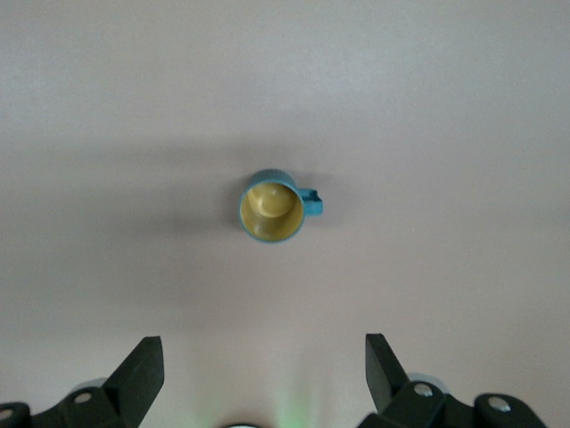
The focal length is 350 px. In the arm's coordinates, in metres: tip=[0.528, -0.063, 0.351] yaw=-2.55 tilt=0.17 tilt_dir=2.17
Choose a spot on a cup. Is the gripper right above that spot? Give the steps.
Cup: pixel (272, 206)
Where the gripper would land: (276, 187)
Offset right in the picture: about -0.008 m
Offset up in the picture: about -0.027 m
Picture right, in the arm's axes = (cos(yaw), sin(yaw)) = (cos(-2.55), sin(-2.55)) = (-0.830, -0.558)
Picture up, in the arm's axes = (-sin(yaw), cos(yaw)) = (0.558, -0.830)
Move = offset right * picture right + offset up * picture up = -0.008 * (-0.830, -0.558) + (-0.027) * (0.558, -0.830) = (-0.008, 0.027) m
Goal = tip + move = (0.528, -0.063) + (-0.008, 0.027) = (0.520, -0.036) m
Distance to move = sqrt((-0.008)^2 + 0.027^2) = 0.028 m
Lined up (within 0.02 m)? 0.028 >= 0.02, so no
